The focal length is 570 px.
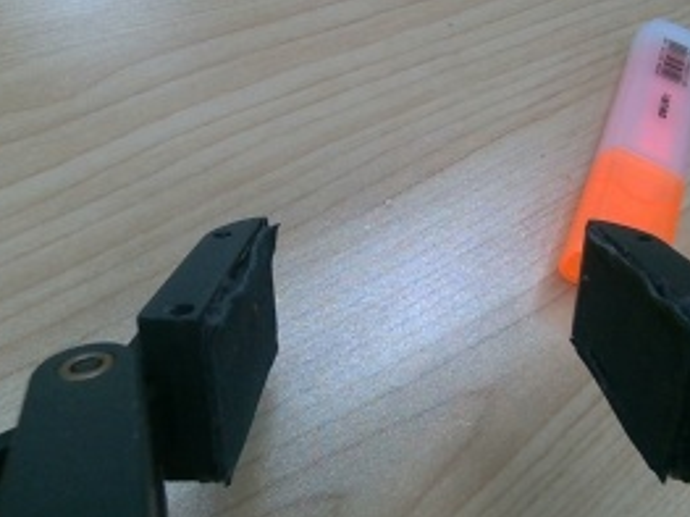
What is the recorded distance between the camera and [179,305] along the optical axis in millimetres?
78

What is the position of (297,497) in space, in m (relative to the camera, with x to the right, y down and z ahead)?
(-0.009, 0.046, 0.109)

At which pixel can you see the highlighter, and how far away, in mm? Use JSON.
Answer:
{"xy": [638, 140], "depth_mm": 154}

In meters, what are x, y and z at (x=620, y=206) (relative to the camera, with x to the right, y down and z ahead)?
(0.070, -0.013, 0.139)

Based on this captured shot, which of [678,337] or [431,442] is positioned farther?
[431,442]

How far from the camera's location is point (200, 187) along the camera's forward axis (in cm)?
14.6

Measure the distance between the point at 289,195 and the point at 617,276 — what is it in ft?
0.278

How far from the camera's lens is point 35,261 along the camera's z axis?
0.130 meters

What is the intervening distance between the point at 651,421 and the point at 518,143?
0.353 ft

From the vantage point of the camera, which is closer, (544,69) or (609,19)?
(544,69)

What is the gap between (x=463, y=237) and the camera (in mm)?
147

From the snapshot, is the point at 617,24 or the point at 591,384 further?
the point at 617,24

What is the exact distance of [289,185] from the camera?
0.149m

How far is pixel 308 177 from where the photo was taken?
151 millimetres

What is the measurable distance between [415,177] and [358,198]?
0.018m

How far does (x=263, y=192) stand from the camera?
0.147m

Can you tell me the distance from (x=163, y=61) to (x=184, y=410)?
0.123 metres

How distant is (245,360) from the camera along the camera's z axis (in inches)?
3.46
